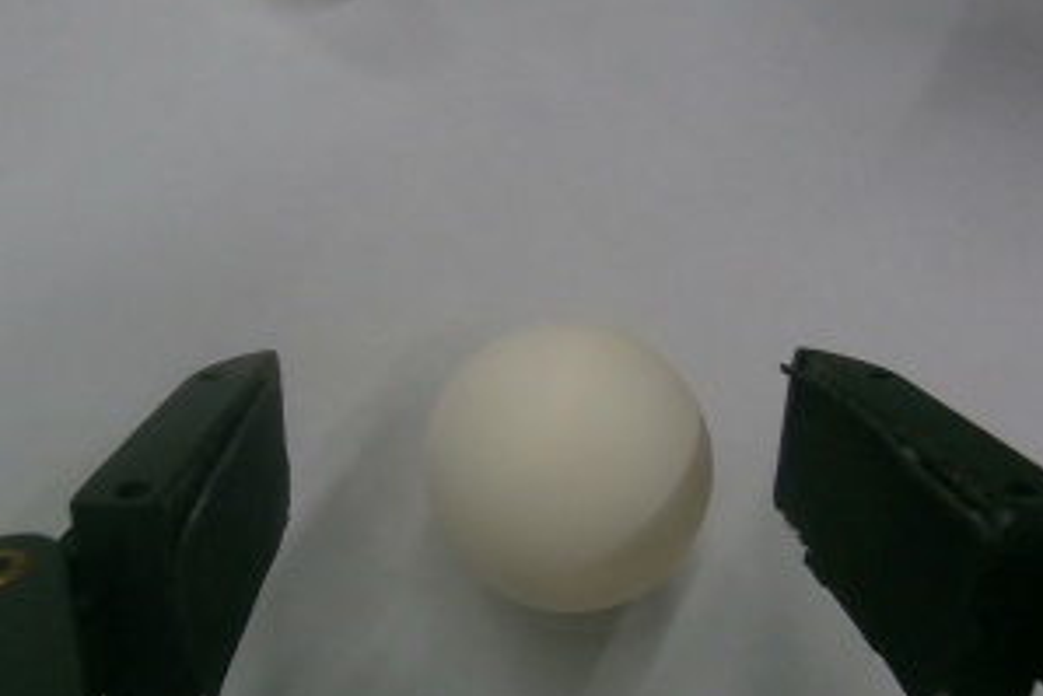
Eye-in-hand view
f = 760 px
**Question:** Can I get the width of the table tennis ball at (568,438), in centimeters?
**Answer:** I'd say 3.8 cm.

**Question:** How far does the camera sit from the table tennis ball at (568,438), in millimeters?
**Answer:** The depth is 93 mm.

